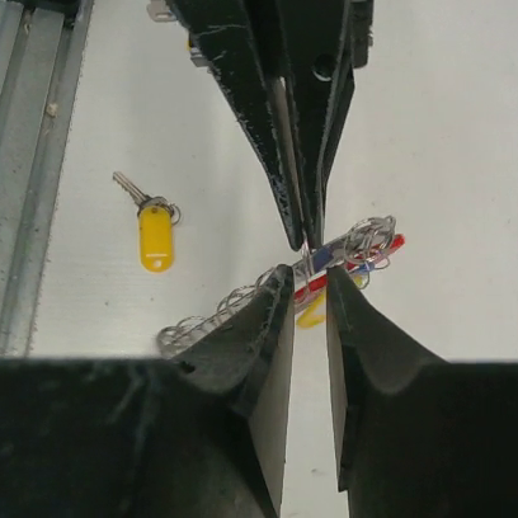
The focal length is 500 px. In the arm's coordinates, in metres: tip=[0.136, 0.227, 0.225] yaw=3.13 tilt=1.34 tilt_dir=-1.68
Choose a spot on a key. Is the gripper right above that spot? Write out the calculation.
Key: pixel (159, 213)
Going straight down, the gripper lands at: (190, 369)
Gap right in the image ≈ -0.034 m
Gap up in the image ≈ 0.107 m
Image right, in the arm's axes = (cos(yaw), sin(yaw)) = (cos(3.13), sin(3.13)) = (-1.000, 0.012)
Image up, in the arm's axes = (-sin(yaw), cos(yaw)) = (-0.012, -1.000)
Move = gap right * image right + gap up * image up = -0.034 * (-1.000, 0.012) + 0.107 * (-0.012, -1.000) = (0.033, -0.107) m
Target = tip + move = (0.136, 0.227) + (0.033, -0.107) = (0.169, 0.120) m
Distance to move = sqrt(0.033^2 + (-0.107)^2) = 0.112 m
Lined up (within 0.02 m)? 0.112 >= 0.02, so no
